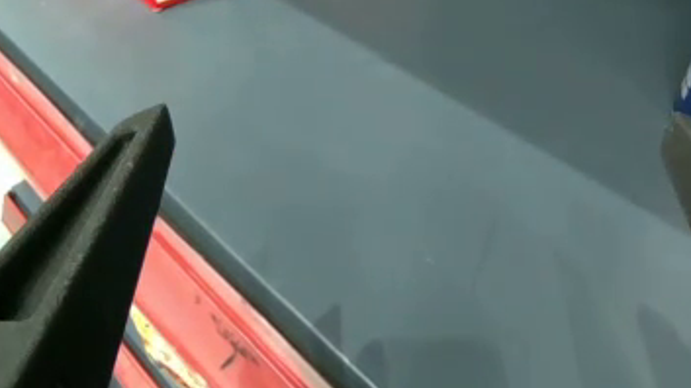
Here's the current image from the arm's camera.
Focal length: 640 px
Say which is nearer to the lens: the shelf seen at x=400, y=132 or pixel x=554, y=347.
pixel x=554, y=347
Compute the norm of the vector from the shelf seen at x=400, y=132 to pixel x=560, y=79. (Unit: cm)
approx. 8.5 centimeters
Camera-to-pixel x=556, y=36 range in cm?
approx. 32.3 centimeters
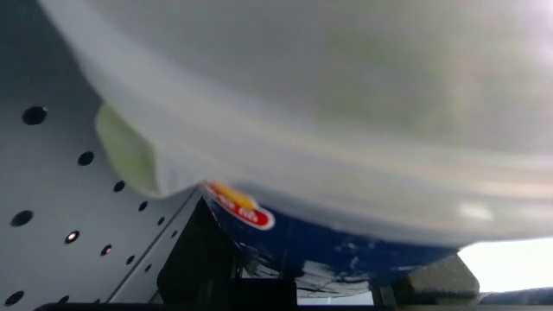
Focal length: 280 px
Say which is nearer to the lens: pixel x=79, y=194 or pixel x=48, y=52.
pixel x=48, y=52
Compute the norm of the vector from pixel x=76, y=124 to pixel x=48, y=52. (Unit: cm)
approx. 2.3 centimeters
Camera-to-pixel x=108, y=218 range in cm?
approx. 12.1 centimeters
